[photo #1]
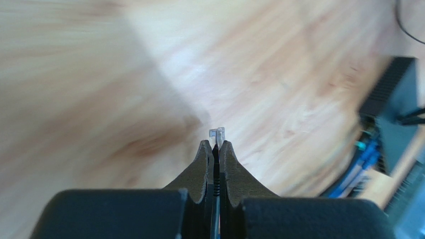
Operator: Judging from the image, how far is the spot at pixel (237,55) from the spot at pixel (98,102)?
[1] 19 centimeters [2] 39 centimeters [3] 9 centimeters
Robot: 3
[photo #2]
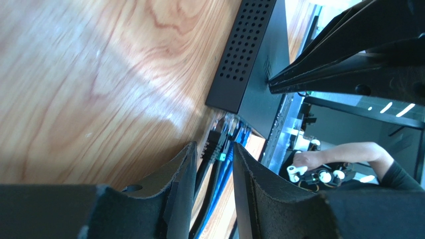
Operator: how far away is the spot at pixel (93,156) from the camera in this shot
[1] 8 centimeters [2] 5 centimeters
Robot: 1
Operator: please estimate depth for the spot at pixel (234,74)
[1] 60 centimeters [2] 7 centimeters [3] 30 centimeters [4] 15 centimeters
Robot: 4
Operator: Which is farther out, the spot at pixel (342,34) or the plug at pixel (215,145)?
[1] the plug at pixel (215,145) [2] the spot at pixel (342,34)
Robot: 1
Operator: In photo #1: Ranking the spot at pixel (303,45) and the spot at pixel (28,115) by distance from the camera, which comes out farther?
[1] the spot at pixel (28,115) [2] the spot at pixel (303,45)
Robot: 2
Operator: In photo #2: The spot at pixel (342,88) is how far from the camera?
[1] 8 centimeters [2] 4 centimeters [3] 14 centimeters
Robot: 3
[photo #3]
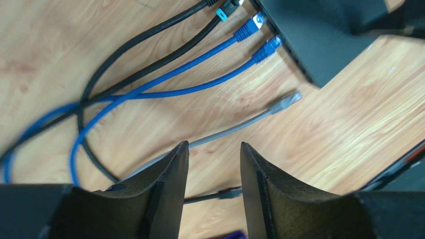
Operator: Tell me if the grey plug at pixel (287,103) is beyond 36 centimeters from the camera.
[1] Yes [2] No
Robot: 2
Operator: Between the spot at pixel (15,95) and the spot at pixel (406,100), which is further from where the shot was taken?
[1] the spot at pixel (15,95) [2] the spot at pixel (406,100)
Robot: 2
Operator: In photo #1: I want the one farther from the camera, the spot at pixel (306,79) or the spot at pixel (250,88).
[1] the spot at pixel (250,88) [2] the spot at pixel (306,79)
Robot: 2
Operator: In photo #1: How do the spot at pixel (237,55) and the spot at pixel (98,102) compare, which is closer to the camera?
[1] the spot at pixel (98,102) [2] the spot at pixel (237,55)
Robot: 1
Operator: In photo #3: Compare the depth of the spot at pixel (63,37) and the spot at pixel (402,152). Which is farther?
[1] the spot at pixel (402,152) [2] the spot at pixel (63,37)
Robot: 1
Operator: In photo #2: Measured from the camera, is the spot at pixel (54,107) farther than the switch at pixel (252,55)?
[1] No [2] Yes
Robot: 1
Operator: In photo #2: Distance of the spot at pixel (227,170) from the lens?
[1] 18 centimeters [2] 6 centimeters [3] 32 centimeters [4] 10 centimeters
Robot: 1
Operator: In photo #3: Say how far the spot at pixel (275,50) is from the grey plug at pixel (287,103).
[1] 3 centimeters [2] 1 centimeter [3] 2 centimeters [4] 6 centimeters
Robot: 4
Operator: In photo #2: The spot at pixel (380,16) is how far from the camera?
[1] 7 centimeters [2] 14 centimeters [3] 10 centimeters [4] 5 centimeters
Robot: 3
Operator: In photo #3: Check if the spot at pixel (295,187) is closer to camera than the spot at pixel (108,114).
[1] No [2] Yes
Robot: 2
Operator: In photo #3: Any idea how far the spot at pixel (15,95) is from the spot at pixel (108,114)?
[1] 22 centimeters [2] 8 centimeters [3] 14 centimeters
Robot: 2
